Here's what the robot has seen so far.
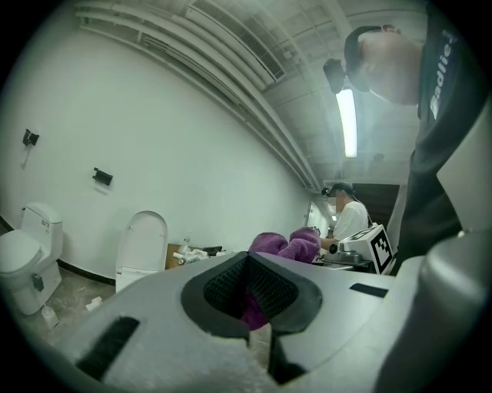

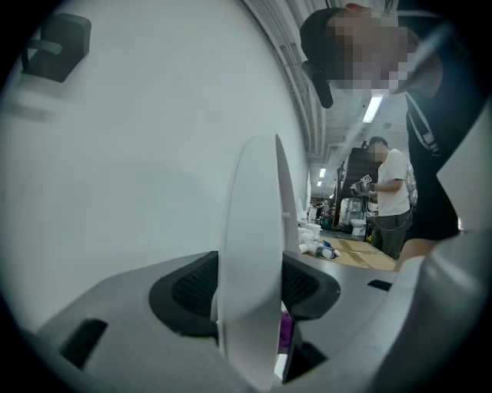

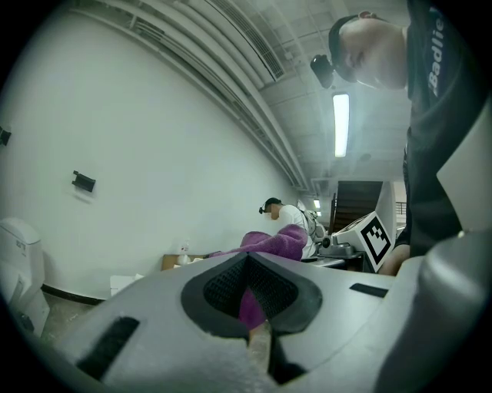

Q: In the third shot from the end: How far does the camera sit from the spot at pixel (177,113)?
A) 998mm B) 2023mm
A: A) 998mm
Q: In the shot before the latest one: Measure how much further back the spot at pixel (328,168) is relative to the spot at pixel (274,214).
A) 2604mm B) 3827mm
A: B) 3827mm
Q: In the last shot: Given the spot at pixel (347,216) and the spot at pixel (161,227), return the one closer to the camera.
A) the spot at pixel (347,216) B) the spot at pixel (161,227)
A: B) the spot at pixel (161,227)
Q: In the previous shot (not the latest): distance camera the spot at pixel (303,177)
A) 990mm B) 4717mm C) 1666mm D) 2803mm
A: D) 2803mm
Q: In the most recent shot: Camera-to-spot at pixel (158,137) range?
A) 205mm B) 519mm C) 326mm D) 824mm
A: D) 824mm
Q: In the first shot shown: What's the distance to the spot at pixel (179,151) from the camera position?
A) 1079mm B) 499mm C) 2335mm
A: A) 1079mm
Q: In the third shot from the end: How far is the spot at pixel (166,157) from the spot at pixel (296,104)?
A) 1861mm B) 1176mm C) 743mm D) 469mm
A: A) 1861mm
